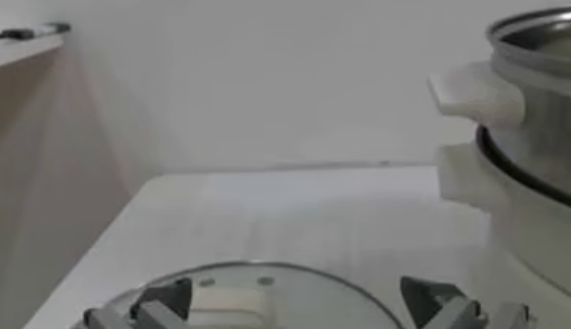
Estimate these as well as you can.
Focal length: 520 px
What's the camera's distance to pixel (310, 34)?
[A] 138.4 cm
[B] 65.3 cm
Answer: B
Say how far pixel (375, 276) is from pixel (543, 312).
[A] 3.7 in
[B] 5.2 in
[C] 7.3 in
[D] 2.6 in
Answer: C
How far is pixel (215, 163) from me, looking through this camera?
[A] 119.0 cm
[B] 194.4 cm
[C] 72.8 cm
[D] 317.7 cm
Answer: C
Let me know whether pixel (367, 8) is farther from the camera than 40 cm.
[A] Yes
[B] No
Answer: A
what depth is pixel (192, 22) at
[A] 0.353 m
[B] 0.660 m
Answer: B
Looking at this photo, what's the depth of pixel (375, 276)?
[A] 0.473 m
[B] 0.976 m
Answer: A
